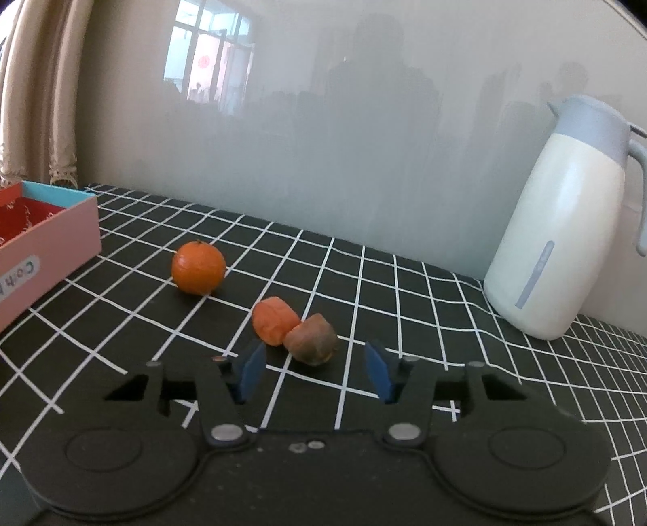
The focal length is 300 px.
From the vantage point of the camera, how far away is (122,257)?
23.3 cm

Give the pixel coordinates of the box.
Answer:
[49,251]

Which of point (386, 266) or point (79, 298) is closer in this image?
point (79, 298)

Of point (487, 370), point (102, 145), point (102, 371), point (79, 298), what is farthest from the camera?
point (102, 145)

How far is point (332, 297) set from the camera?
255 mm

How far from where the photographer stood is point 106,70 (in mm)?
318

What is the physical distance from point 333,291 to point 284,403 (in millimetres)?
126

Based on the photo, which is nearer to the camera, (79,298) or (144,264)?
(79,298)

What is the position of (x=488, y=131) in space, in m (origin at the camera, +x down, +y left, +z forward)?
(-0.171, -0.201, 0.285)

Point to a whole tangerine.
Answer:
(198, 267)

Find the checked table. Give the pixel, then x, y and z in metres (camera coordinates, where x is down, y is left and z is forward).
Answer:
[404, 291], at (0.016, -0.084, 0.288)

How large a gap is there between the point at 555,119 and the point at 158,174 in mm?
558

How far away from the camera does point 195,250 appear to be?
205 millimetres

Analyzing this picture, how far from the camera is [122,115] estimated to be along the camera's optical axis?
13.95 inches

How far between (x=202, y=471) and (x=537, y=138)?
0.42 m

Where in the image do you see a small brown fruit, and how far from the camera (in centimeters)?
(310,339), 17.0 centimeters

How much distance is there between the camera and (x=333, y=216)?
37.4cm

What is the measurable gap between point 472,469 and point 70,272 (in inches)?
11.26

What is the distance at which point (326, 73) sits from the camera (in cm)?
29.5

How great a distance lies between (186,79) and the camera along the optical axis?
320 mm

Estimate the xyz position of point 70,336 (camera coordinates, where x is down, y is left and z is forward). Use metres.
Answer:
(0.040, 0.165, 0.145)
